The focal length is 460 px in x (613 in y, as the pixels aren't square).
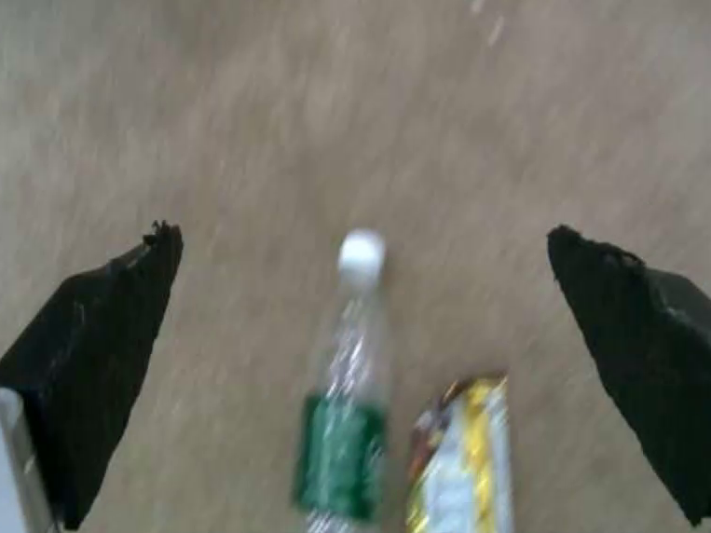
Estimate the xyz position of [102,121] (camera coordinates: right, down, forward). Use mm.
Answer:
(-235, -101, 405)

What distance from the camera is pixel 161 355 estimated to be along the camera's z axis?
35.8 cm

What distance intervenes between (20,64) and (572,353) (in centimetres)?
53.6

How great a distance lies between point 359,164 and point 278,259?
94 mm

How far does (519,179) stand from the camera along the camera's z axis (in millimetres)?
391

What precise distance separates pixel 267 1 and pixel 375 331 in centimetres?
26.3

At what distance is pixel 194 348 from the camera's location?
1.181 feet

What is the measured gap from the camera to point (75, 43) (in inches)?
16.70

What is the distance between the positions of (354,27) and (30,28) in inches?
12.80

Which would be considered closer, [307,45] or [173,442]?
[173,442]

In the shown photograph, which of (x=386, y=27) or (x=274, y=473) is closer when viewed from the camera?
(x=274, y=473)

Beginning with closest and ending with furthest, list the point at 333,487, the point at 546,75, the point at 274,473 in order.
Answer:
the point at 333,487
the point at 274,473
the point at 546,75

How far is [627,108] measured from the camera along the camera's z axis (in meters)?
0.405

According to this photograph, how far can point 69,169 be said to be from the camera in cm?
39.4

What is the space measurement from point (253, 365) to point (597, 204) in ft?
0.981

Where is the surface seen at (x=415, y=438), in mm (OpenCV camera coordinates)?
(44, 95, 341)

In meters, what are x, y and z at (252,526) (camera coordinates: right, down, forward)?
(-0.076, 0.142, 0.331)

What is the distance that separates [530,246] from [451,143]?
92 millimetres

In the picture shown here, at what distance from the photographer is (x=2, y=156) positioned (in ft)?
1.305

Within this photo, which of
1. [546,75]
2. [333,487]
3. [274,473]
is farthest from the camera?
[546,75]

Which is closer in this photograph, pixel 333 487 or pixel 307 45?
pixel 333 487

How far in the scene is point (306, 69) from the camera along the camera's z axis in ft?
1.364

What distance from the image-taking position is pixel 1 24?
0.430 m
